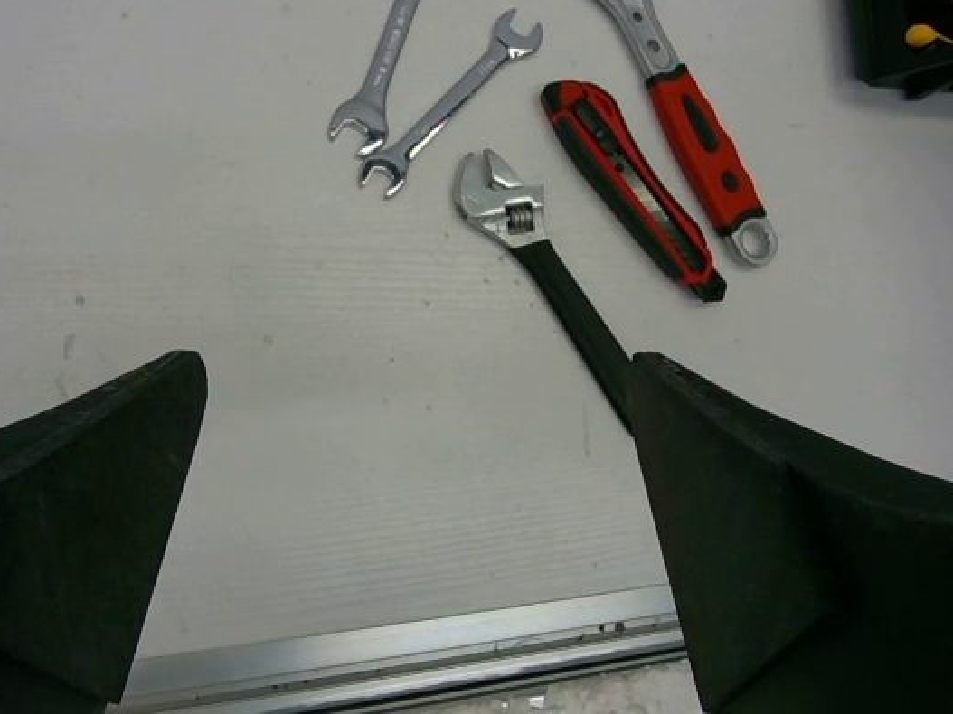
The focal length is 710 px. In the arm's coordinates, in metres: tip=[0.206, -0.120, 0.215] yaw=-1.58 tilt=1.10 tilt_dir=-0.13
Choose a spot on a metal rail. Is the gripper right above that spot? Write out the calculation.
Metal rail: pixel (404, 649)
Where the gripper would land: (329, 407)
Offset right in the image ≈ 0.041 m
Offset up in the image ≈ -0.120 m
Image right, in the arm's axes = (cos(yaw), sin(yaw)) = (cos(-1.58), sin(-1.58)) = (-0.009, -1.000)
Image up, in the arm's axes = (-sin(yaw), cos(yaw)) = (1.000, -0.009)
Move = offset right * image right + offset up * image up = 0.041 * (-0.009, -1.000) + (-0.120) * (1.000, -0.009) = (-0.120, -0.040) m
Goal = tip + move = (0.206, -0.120) + (-0.120, -0.040) = (0.086, -0.160) m
Distance to move = sqrt((-0.120)^2 + (-0.040)^2) = 0.126 m
Lined up (within 0.02 m)? 0.126 >= 0.02, so no
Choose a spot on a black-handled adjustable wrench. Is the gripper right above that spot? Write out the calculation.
Black-handled adjustable wrench: pixel (537, 253)
Where the gripper would land: (329, 407)
Offset right in the image ≈ 0.113 m
Offset up in the image ≈ 0.085 m
Image right, in the arm's axes = (cos(yaw), sin(yaw)) = (cos(-1.58), sin(-1.58)) = (-0.009, -1.000)
Image up, in the arm's axes = (-sin(yaw), cos(yaw)) = (1.000, -0.009)
Move = offset right * image right + offset up * image up = 0.113 * (-0.009, -1.000) + 0.085 * (1.000, -0.009) = (0.084, -0.114) m
Goal = tip + move = (0.206, -0.120) + (0.084, -0.114) = (0.290, -0.234) m
Distance to move = sqrt(0.084^2 + (-0.114)^2) = 0.142 m
Lined up (within 0.02 m)? 0.142 >= 0.02, so no
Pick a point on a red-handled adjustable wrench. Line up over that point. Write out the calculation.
Red-handled adjustable wrench: pixel (664, 71)
Where the gripper would land: (329, 407)
Offset right in the image ≈ 0.197 m
Offset up in the image ≈ 0.204 m
Image right, in the arm's axes = (cos(yaw), sin(yaw)) = (cos(-1.58), sin(-1.58)) = (-0.009, -1.000)
Image up, in the arm's axes = (-sin(yaw), cos(yaw)) = (1.000, -0.009)
Move = offset right * image right + offset up * image up = 0.197 * (-0.009, -1.000) + 0.204 * (1.000, -0.009) = (0.202, -0.199) m
Goal = tip + move = (0.206, -0.120) + (0.202, -0.199) = (0.408, -0.319) m
Distance to move = sqrt(0.202^2 + (-0.199)^2) = 0.284 m
Lined up before moving (within 0.02 m)? 0.284 >= 0.02, so no
